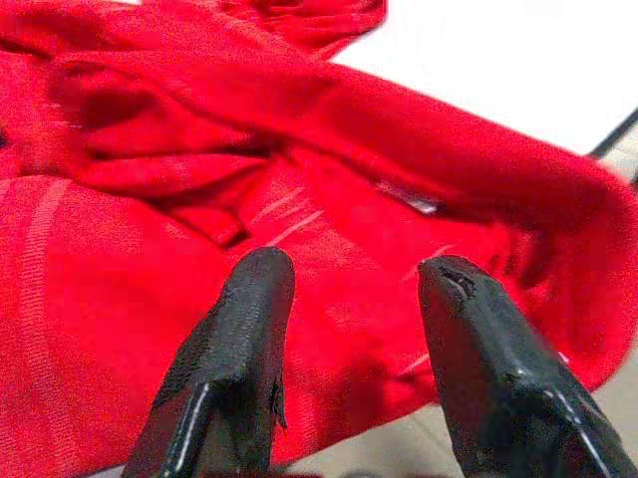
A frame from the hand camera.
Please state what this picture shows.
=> The picture shows two dark gripper fingers positioned over a crumpled piece of red fabric that lies partly on a white surface.
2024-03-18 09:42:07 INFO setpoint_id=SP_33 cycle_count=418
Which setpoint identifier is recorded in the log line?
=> The recorded setpoint identifier is SP_33.
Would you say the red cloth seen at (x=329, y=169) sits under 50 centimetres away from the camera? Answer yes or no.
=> yes
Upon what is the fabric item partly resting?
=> On a white surface
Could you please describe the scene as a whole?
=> A rumpled red fabric item with visible seams is draped over a white surface and hangs past its edge. Two black gripper fingers extend into view from the bottom of the image. A pale floor is visible beyond the edge of the surface.
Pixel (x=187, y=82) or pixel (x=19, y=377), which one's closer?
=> pixel (x=19, y=377)
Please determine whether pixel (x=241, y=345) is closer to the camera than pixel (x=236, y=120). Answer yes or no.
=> yes
